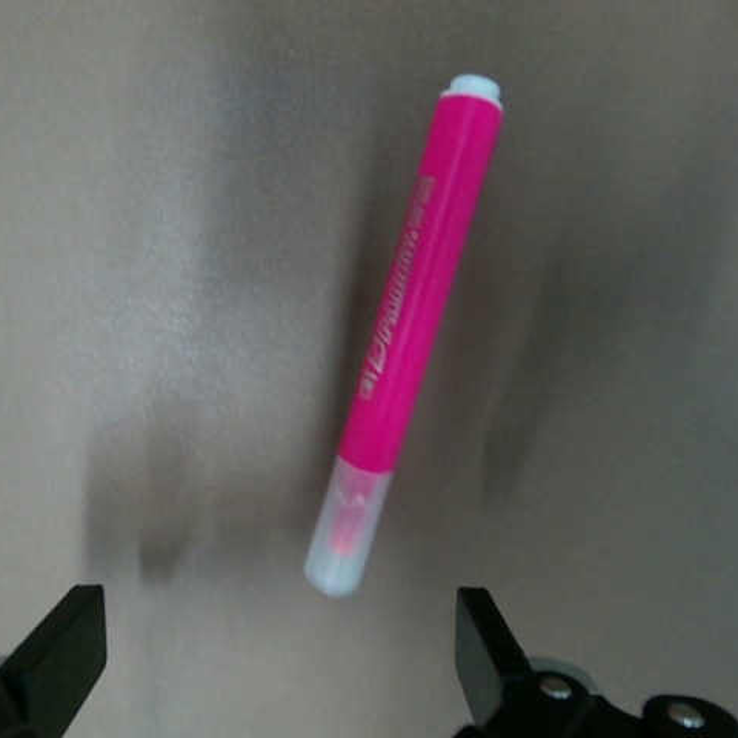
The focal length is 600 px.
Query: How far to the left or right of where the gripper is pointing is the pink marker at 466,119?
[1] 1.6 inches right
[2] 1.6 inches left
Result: 1
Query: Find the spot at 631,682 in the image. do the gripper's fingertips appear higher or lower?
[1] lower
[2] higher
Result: 2
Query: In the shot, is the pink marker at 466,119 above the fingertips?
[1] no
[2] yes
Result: 2
